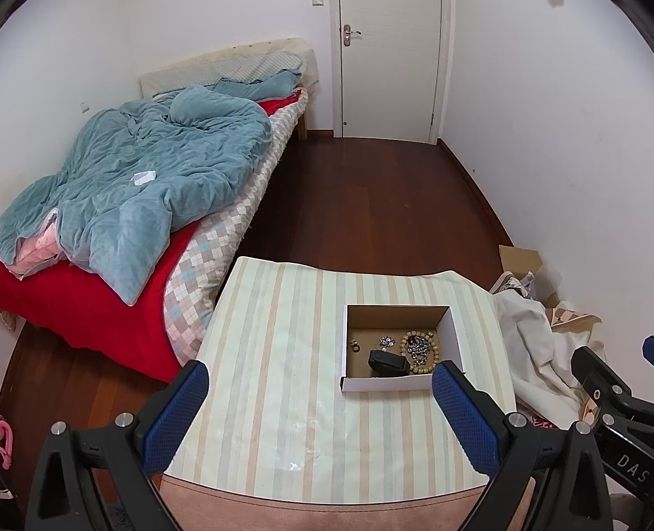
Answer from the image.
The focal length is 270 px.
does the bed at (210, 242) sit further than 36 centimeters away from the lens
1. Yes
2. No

1

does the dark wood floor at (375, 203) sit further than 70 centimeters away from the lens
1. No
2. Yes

2

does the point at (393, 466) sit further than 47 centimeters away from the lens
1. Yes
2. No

2

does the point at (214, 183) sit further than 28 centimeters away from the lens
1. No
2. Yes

2

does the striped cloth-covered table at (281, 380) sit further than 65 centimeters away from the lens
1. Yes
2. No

2

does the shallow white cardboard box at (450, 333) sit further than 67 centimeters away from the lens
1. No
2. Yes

1

